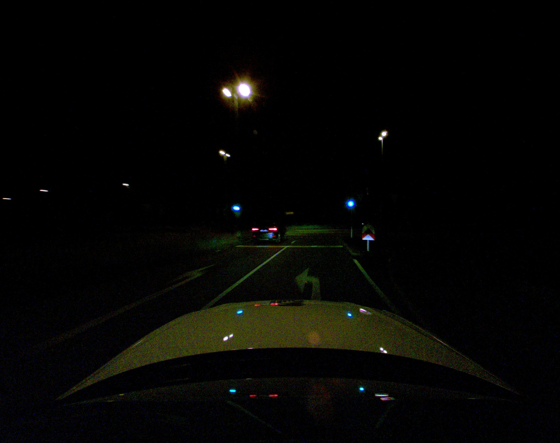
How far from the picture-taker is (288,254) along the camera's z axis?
31.1 ft

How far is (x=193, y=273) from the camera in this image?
608 cm

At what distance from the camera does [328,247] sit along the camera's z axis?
11.5 metres

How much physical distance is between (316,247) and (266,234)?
3.52 m

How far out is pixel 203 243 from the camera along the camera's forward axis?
9.90 meters

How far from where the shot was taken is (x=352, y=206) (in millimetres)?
39565

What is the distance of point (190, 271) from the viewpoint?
6.25m

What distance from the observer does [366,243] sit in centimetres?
1163

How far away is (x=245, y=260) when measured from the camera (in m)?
8.09

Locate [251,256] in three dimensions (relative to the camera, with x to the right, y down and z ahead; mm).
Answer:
(-1357, 1526, 8866)

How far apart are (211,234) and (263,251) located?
10.2 feet

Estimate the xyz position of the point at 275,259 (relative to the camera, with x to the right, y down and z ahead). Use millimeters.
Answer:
(-343, 1521, 8211)

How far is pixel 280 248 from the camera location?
1145 centimetres

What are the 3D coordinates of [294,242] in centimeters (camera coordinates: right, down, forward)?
(73, 148, 1428)

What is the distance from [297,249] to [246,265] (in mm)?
4283
